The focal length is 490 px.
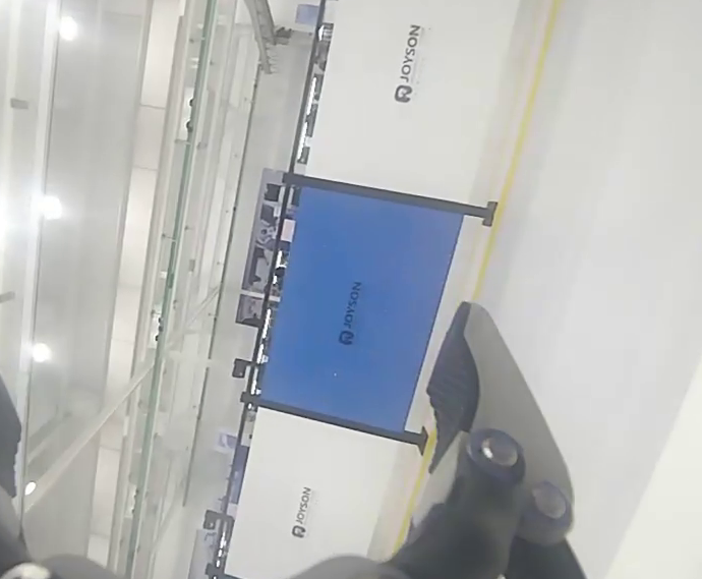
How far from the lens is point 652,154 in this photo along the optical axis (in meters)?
1.86

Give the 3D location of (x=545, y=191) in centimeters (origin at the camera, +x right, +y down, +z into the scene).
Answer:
(87.9, -45.3, 253.9)

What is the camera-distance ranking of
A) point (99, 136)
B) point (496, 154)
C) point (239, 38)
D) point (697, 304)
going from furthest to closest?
point (239, 38), point (99, 136), point (496, 154), point (697, 304)

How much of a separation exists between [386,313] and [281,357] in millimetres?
722

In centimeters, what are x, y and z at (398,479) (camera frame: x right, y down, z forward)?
(31.5, 130.3, 353.3)

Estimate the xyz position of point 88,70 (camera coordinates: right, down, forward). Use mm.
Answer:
(-2519, -2179, 4271)

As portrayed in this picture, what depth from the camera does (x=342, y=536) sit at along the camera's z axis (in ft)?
11.81

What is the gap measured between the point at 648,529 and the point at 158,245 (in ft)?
17.30

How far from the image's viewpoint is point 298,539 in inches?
139.88

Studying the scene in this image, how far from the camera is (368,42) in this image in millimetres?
2827

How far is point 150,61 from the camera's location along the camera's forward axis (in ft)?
17.36

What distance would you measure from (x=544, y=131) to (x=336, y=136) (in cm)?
105.2

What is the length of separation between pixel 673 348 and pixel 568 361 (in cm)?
52.1

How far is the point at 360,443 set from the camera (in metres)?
3.44

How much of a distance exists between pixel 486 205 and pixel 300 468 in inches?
82.04

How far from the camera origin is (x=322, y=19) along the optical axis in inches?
116.55

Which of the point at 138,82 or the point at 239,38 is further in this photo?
the point at 239,38

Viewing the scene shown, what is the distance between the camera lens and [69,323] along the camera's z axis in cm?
452.8

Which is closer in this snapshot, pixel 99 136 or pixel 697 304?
pixel 697 304

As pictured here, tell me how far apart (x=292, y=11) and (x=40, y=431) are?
5490 millimetres

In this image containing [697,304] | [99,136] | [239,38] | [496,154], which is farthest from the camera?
[239,38]

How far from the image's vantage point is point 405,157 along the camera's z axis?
3.02 metres

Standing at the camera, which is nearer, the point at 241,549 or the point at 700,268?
the point at 700,268
